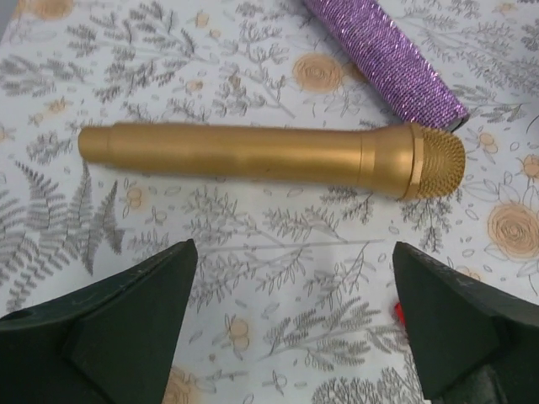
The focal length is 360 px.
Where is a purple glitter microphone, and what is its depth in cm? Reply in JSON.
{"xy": [385, 59], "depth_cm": 25.0}
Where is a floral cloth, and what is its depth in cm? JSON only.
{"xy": [275, 228], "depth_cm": 23.1}
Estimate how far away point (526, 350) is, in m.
0.06
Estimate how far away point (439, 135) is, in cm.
21.4
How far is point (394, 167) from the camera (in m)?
0.21
